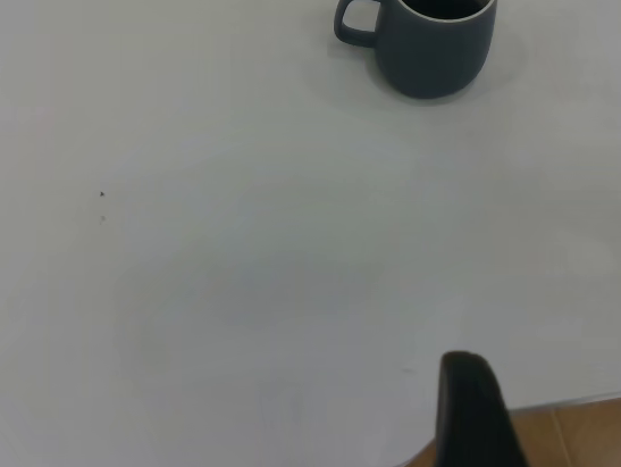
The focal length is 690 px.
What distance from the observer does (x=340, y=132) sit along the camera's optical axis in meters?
0.57

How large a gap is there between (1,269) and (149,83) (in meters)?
0.19

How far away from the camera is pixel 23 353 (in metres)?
0.49

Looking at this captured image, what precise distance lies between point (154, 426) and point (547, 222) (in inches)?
12.60

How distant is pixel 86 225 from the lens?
0.53 metres

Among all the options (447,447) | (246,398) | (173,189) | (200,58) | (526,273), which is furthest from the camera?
(200,58)

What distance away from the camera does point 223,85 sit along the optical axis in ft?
1.93

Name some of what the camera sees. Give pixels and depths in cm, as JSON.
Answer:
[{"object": "cup", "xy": [436, 47], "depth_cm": 51.9}]

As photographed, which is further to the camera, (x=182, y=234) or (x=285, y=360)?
(x=182, y=234)

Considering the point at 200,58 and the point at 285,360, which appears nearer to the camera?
the point at 285,360

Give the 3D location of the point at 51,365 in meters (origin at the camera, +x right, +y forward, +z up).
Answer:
(-0.175, 0.481, -0.090)

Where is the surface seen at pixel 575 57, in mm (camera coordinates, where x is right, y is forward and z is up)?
(228, 599, 152)

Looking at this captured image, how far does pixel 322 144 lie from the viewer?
0.56 meters

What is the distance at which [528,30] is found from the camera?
61.4 cm

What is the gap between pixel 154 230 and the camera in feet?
1.73

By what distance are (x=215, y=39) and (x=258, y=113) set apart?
0.289 feet

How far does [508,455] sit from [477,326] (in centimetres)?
41.1

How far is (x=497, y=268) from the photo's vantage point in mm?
509
